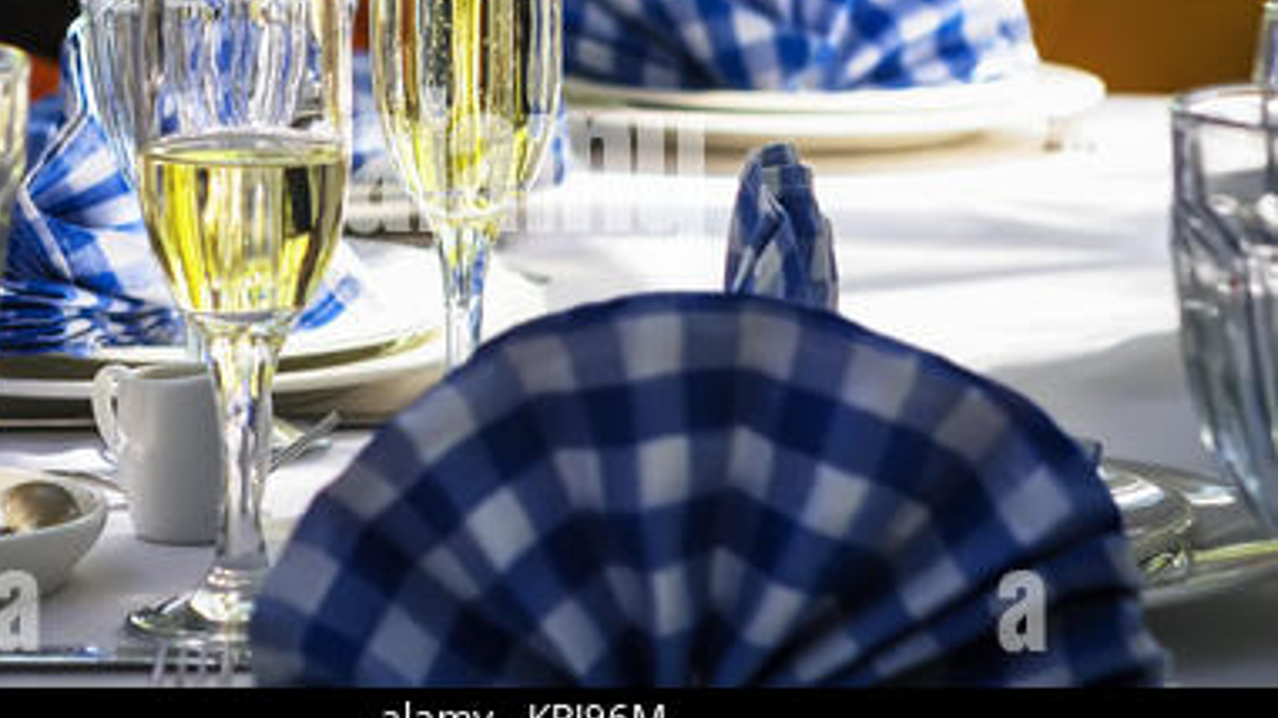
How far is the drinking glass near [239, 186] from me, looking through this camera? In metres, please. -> 1.150
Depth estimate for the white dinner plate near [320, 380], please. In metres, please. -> 1.384
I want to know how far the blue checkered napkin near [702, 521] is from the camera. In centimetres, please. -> 105.0
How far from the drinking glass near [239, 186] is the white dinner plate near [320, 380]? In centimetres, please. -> 24.2
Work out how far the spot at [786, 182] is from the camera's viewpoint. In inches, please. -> 48.0
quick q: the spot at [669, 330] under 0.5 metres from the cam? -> no
